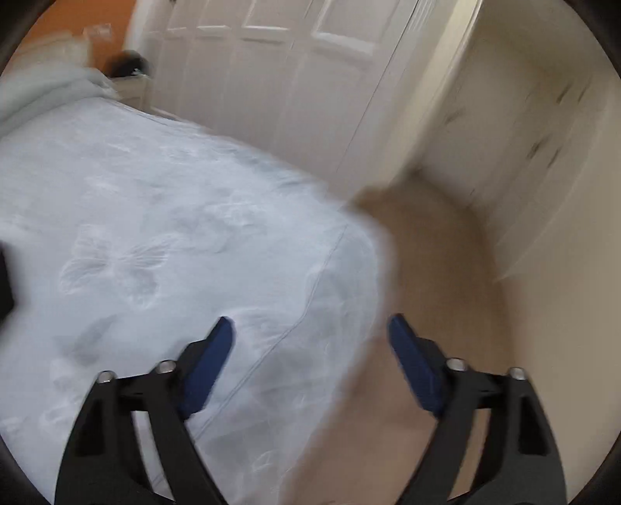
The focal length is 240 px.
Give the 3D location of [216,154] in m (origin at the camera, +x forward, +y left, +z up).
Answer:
(0.390, 0.171, 0.180)

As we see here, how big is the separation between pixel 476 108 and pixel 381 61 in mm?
828

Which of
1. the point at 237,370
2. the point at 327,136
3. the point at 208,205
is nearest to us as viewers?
the point at 237,370

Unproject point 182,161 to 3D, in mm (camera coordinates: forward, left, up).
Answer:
(335, 210, 150)

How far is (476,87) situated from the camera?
0.869 m

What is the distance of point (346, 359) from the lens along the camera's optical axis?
0.641ft

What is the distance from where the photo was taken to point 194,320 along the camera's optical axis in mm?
174

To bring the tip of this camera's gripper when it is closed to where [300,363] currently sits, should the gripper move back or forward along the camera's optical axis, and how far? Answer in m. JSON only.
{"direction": "forward", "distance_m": 0.052}

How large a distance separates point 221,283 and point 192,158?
0.875 ft

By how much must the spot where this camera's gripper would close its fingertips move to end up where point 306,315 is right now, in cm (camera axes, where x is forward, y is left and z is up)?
(8.8, 0.3, -2.3)

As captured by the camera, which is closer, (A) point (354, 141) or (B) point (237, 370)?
(B) point (237, 370)

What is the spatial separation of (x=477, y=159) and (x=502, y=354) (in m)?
1.194

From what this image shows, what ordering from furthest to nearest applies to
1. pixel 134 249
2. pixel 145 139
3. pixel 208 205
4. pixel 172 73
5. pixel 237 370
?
pixel 172 73 > pixel 145 139 > pixel 208 205 > pixel 134 249 > pixel 237 370

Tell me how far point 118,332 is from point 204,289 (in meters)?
0.090

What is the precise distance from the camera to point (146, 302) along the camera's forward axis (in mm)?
166

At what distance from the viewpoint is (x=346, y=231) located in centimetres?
33.1

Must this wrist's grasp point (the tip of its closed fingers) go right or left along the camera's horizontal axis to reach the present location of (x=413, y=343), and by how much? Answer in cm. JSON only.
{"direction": "right", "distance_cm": 4.2}

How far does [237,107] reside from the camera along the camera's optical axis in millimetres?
946

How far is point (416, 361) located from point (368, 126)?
0.855 metres

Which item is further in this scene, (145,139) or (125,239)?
(145,139)

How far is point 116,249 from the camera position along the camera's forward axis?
18.4cm

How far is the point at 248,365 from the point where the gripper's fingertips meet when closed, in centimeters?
7.8

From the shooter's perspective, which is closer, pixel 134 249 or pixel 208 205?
pixel 134 249

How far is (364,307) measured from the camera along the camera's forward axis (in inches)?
9.70

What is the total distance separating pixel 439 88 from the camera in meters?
0.612

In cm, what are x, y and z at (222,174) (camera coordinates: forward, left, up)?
(34.2, 13.5, 12.1)

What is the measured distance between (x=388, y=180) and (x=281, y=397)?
0.849m
